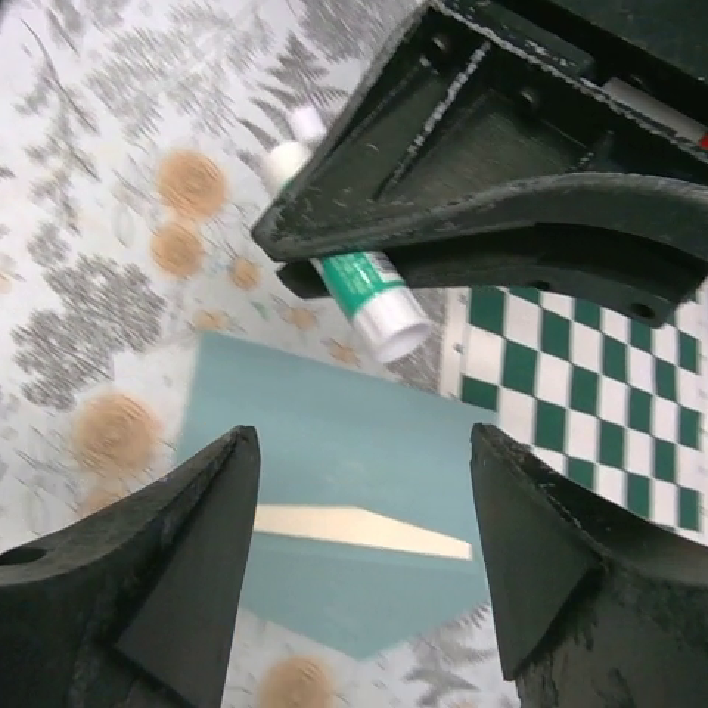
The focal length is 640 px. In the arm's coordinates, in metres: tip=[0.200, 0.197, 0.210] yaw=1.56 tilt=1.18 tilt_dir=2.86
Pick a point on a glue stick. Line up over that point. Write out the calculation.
Glue stick: pixel (375, 298)
Spot straight below the gripper: (146, 475)
Gap right in the image ≈ 0.010 m
Gap up in the image ≈ 0.039 m
Image right, in the arm's axes = (cos(yaw), sin(yaw)) = (cos(1.56), sin(1.56)) = (0.011, 1.000)
Image up, in the arm's axes = (-sin(yaw), cos(yaw)) = (-1.000, 0.011)
Move = gap right × image right + gap up × image up = 0.010 × (0.011, 1.000) + 0.039 × (-1.000, 0.011) = (-0.039, 0.010) m
Goal = tip + move = (0.200, 0.197) + (-0.039, 0.010) = (0.161, 0.207) m
Distance to move = √((-0.039)² + 0.010²) = 0.040 m
Lined up already (within 0.02 m)? 0.040 ≥ 0.02, so no
